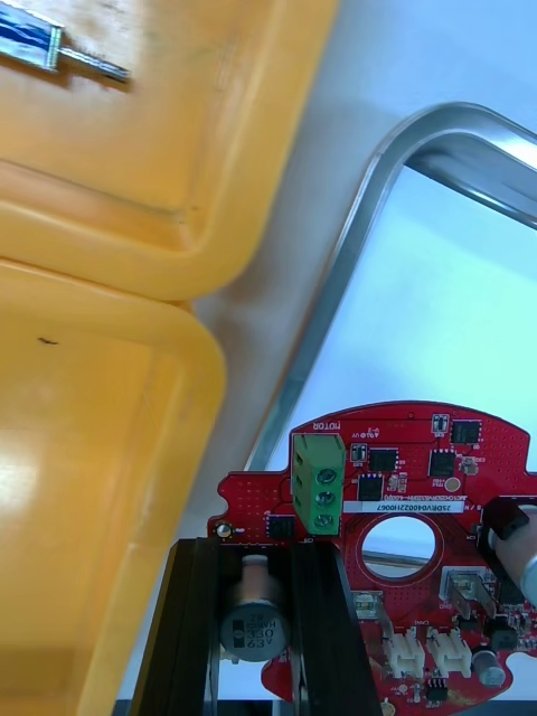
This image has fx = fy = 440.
How far does the camera sit from the point at [43, 603] in cm? -> roughly 24.7 cm
Quick sanity check: the point at [37, 244] more than 5 cm out from the camera? Reply YES or NO. -> YES
What's the camera depth reading for the point at [399, 131] in cm? -> roughly 16.1 cm
The point at [113, 256] — depth in cm? -> roughly 12.5 cm
Range to the point at [114, 509] in cm? -> roughly 22.5 cm
